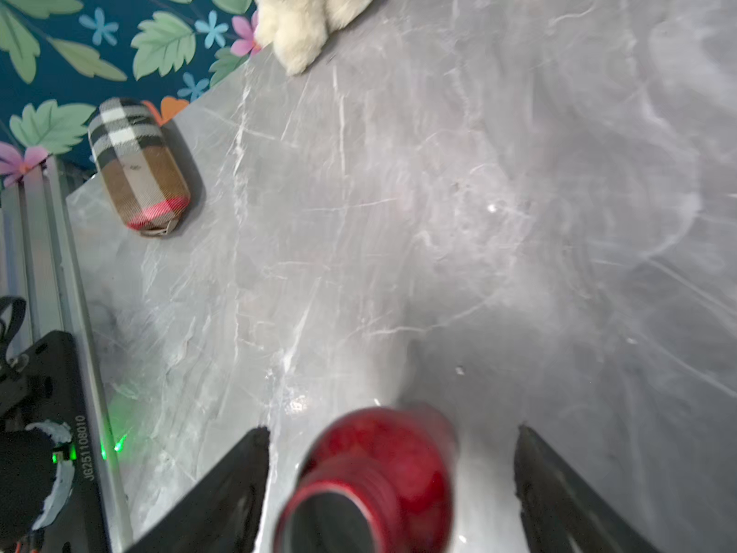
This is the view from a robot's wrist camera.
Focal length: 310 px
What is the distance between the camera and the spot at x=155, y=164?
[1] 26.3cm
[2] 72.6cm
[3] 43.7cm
[1]
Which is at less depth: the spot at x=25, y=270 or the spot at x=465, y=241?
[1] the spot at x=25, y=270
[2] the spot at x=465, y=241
[2]
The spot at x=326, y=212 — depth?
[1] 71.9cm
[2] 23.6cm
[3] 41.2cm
[2]
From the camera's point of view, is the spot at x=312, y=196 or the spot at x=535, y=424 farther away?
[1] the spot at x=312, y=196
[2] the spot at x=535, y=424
[1]
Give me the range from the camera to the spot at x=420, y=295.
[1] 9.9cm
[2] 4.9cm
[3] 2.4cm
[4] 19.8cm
[4]
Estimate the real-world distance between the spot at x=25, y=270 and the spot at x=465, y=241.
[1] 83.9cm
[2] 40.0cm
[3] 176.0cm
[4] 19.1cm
[2]
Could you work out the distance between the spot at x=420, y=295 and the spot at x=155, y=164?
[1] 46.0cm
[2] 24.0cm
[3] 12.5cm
[2]
